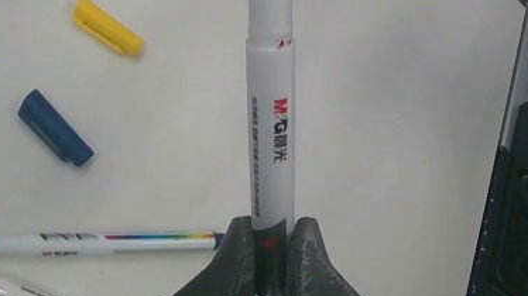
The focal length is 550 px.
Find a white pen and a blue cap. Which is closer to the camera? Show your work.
White pen: pixel (268, 48), depth ~ 10.6 cm
Blue cap: pixel (40, 116), depth ~ 25.9 cm
Compare the depths: 10.6 < 25.9
Closer: white pen
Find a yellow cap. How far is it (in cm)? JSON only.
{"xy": [91, 17], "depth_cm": 29.4}
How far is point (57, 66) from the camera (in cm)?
28.2
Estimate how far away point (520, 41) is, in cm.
58.0
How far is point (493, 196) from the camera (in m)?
0.450
